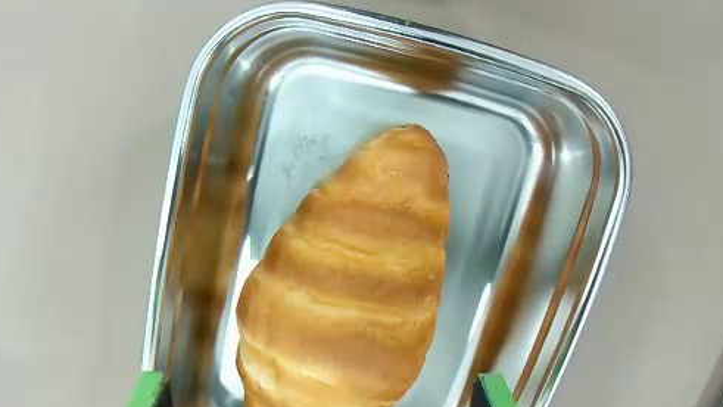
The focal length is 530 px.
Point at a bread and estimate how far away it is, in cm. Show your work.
Position in the image: (346, 297)
Endpoints: (273, 239), (424, 358)
Span in the image = √((424 − 273)² + (358 − 239)²) = 192 px
True span ≈ 6.6 cm
Depth = focal length × true span ÷ span in the image = 530 × 6.6 ÷ 192 = 18.2 cm
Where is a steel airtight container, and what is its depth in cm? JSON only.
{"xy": [541, 202], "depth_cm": 17.9}
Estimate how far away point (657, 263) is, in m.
0.195
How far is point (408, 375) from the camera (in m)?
0.176
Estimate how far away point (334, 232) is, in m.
0.169
